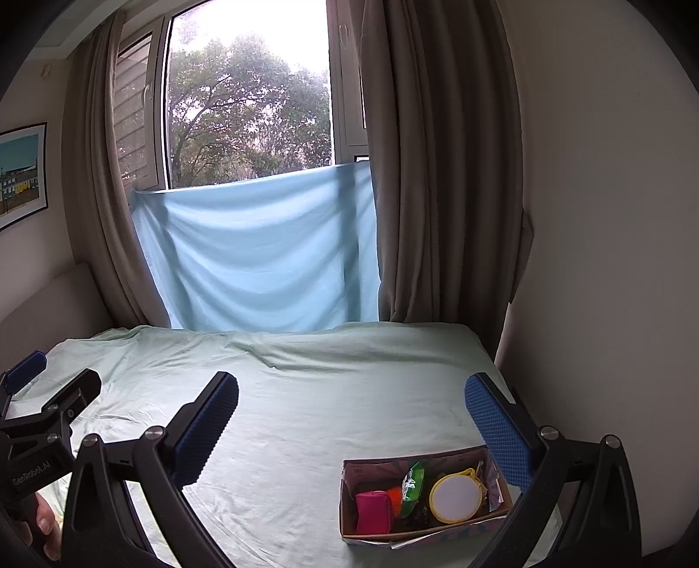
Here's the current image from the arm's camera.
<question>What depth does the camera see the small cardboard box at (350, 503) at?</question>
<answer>374 mm</answer>
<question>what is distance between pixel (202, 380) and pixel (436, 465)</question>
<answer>714 mm</answer>
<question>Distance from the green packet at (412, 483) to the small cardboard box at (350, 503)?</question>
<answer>116 mm</answer>
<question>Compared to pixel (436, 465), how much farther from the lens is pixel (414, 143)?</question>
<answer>271 mm</answer>
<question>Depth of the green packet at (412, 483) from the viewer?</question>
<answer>381 mm</answer>
